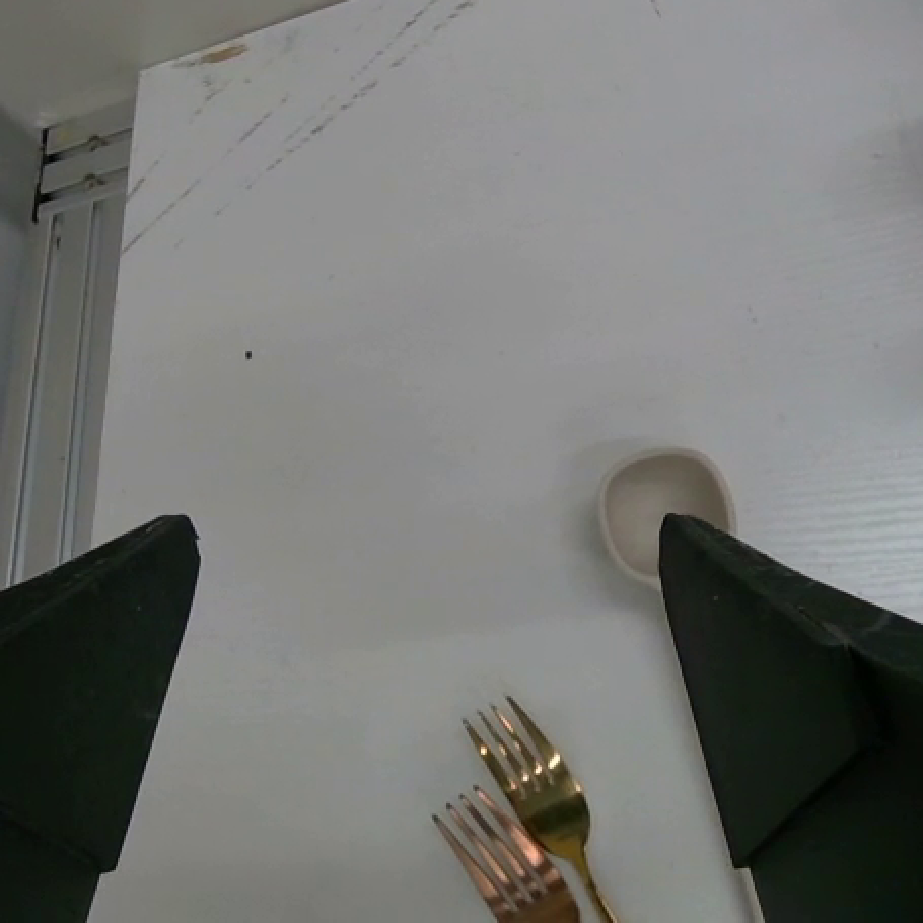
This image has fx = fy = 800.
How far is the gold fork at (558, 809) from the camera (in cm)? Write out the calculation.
True size ≈ 2.2 cm
Edges: (527, 829), (583, 795)
Size in the image = √((583 - 527)² + (829 - 795)²) = 66 px
Depth = focal length × true size / size in the image = 800 × 2.2 / 66 = 26.7 cm
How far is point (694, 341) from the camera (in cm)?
31.2
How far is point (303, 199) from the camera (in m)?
0.40
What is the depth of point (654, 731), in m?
0.27
